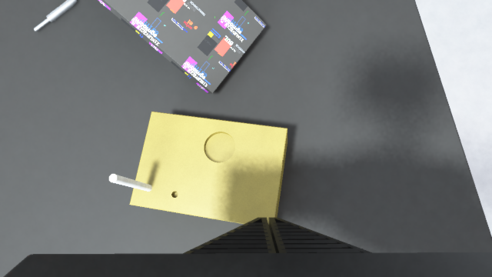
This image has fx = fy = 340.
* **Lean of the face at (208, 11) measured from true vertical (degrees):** 56
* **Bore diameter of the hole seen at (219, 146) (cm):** 2.4
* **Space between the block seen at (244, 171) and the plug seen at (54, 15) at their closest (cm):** 16.8
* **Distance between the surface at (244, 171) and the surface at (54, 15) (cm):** 26.1
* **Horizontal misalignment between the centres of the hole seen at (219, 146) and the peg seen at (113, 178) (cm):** 6.0
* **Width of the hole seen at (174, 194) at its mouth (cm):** 0.5
